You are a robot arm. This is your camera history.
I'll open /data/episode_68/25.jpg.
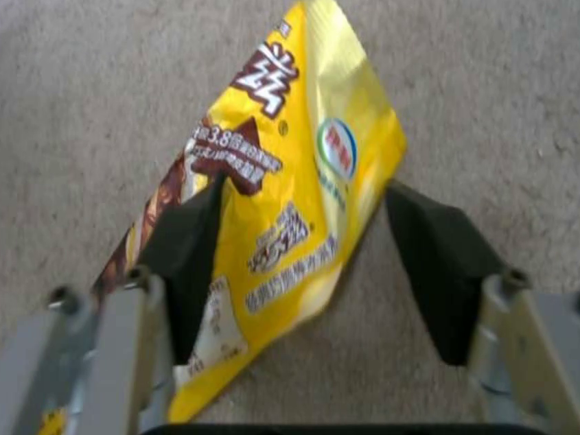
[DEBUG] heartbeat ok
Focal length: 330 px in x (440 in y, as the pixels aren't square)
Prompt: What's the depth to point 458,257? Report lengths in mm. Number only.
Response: 89

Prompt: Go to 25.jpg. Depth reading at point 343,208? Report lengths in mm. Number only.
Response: 124

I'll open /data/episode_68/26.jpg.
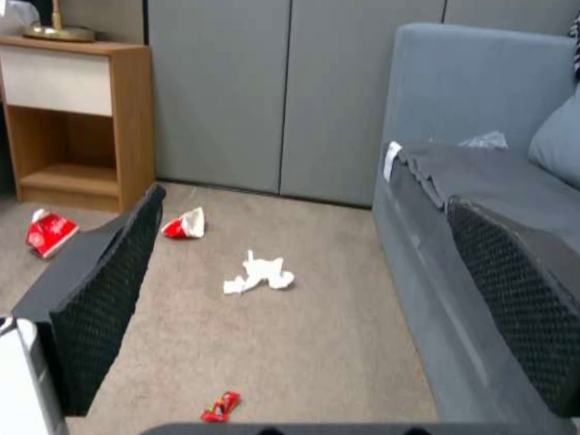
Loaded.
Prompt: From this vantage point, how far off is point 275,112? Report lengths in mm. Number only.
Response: 1406

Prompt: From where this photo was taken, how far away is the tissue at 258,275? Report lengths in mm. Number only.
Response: 985

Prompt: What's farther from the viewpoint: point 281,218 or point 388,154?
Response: point 281,218

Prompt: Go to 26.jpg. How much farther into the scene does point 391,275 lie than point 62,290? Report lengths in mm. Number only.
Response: 992

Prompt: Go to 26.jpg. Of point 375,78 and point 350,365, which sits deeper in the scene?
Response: point 375,78

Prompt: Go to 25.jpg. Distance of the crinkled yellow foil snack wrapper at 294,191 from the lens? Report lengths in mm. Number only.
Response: 122

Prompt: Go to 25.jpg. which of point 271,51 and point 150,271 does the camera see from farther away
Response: point 271,51

